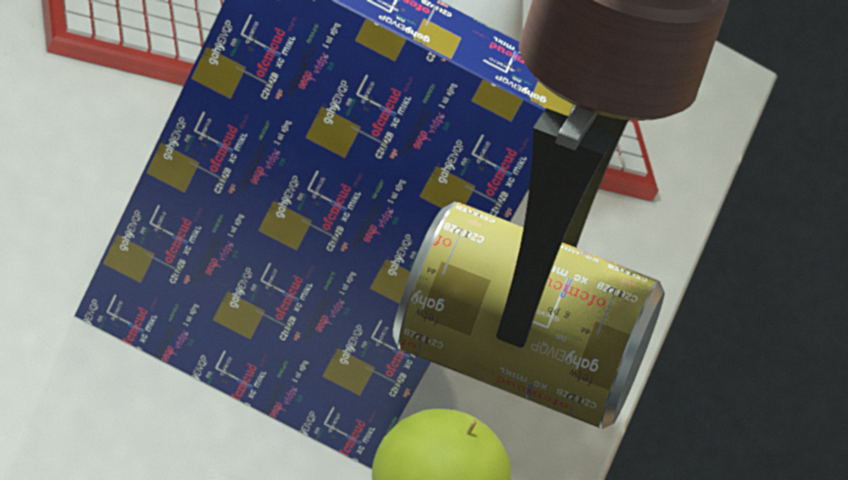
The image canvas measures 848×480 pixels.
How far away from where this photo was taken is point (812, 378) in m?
3.635

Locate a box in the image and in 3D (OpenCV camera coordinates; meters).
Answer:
(314, 202), at (-0.061, -0.021, 1.915)

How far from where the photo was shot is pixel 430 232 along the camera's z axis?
158.6 cm

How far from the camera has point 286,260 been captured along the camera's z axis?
1.940 m

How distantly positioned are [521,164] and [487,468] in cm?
18.3

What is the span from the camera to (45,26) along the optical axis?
2.195 metres

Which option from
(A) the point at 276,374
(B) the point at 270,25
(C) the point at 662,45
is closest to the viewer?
(C) the point at 662,45

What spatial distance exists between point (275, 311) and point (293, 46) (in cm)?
17.4

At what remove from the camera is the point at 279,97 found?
188.4cm

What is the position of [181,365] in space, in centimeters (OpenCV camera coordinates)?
(-14.1, 7.3, 199.6)

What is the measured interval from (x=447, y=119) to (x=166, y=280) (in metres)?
0.209

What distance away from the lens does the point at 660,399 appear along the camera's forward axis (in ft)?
11.469

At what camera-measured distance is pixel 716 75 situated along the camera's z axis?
8.194ft

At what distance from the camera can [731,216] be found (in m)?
3.806

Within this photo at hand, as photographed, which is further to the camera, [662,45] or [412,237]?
[412,237]

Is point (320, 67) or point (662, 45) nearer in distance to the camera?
point (662, 45)

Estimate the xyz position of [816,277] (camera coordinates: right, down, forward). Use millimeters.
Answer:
(432, 41, 3784)

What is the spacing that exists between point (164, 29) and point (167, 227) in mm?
304
